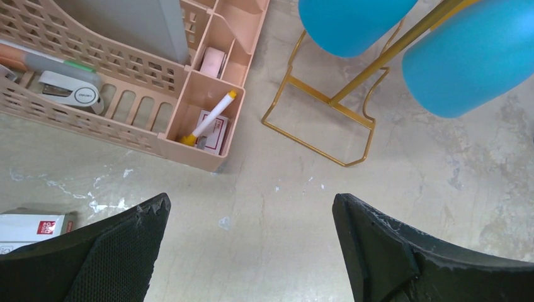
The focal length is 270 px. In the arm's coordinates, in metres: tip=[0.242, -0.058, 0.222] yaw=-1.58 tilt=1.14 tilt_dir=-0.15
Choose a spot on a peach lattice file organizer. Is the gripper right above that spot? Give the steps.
Peach lattice file organizer: at (169, 91)
Going straight down, the gripper lands at: (214, 219)
Error right in the picture: about -0.069 m
Error up in the picture: about 0.155 m
Picture right, in the arm's axes = (cos(yaw), sin(yaw)) = (cos(-1.58), sin(-1.58)) = (-0.009, -1.000)
Picture up, in the arm's axes = (-sin(yaw), cos(yaw)) = (1.000, -0.009)
Move = error right * picture right + error up * picture up = -0.069 * (-0.009, -1.000) + 0.155 * (1.000, -0.009) = (0.156, 0.068) m
New position = tip + move = (0.242, -0.058) + (0.156, 0.068) = (0.398, 0.010) m
Distance to move = sqrt(0.156^2 + 0.068^2) = 0.170 m
Lined up (within 0.02 m)? 0.170 >= 0.02, so no
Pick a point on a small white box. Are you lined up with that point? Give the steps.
Small white box: at (214, 132)
Going straight down, the gripper lands at: (214, 219)
Error right in the picture: about -0.010 m
Error up in the picture: about 0.108 m
Picture right, in the arm's axes = (cos(yaw), sin(yaw)) = (cos(-1.58), sin(-1.58)) = (-0.009, -1.000)
Picture up, in the arm's axes = (-sin(yaw), cos(yaw)) = (1.000, -0.009)
Move = error right * picture right + error up * picture up = -0.010 * (-0.009, -1.000) + 0.108 * (1.000, -0.009) = (0.108, 0.009) m
New position = tip + move = (0.242, -0.058) + (0.108, 0.009) = (0.350, -0.049) m
Distance to move = sqrt(0.108^2 + 0.009^2) = 0.108 m
Lined up (within 0.02 m)? 0.108 >= 0.02, so no
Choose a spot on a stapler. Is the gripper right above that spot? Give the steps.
Stapler: at (67, 90)
Going straight down, the gripper lands at: (214, 219)
Error right in the picture: about -0.174 m
Error up in the picture: about 0.132 m
Picture right, in the arm's axes = (cos(yaw), sin(yaw)) = (cos(-1.58), sin(-1.58)) = (-0.009, -1.000)
Picture up, in the arm's axes = (-sin(yaw), cos(yaw)) = (1.000, -0.009)
Move = error right * picture right + error up * picture up = -0.174 * (-0.009, -1.000) + 0.132 * (1.000, -0.009) = (0.134, 0.173) m
New position = tip + move = (0.242, -0.058) + (0.134, 0.173) = (0.376, 0.115) m
Distance to move = sqrt(0.134^2 + 0.173^2) = 0.219 m
Lined up (within 0.02 m)? 0.219 >= 0.02, so no
